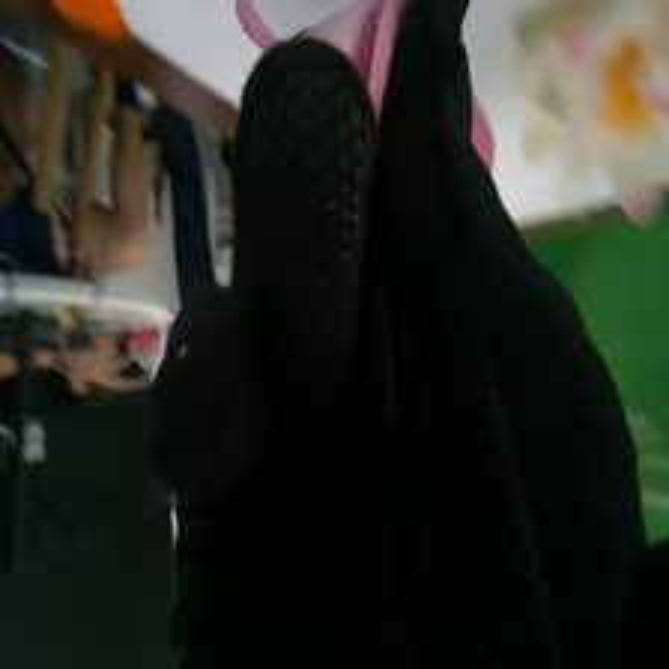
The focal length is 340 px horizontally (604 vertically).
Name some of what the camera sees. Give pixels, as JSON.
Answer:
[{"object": "pink flower", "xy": [359, 34]}]

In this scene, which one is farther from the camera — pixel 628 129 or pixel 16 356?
pixel 16 356

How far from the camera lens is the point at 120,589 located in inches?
25.50

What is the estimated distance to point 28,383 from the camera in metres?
0.489

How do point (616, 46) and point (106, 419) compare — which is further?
point (106, 419)

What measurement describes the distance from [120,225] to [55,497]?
83.1 cm

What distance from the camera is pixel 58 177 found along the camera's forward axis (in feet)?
1.897

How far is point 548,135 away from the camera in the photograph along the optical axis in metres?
0.136

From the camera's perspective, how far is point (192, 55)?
0.417 feet

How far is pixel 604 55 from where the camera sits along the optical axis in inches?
4.39

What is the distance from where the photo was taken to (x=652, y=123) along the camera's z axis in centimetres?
11.7

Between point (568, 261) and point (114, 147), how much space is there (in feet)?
5.193

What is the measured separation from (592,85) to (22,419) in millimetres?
679

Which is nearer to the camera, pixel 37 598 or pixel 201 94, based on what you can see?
pixel 201 94

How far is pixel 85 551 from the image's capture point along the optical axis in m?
0.602

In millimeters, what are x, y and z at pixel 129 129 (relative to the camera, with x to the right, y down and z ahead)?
(-808, -443, 1301)

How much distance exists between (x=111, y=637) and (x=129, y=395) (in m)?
0.258

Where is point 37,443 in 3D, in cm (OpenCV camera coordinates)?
(-49.8, 10.4, 55.5)
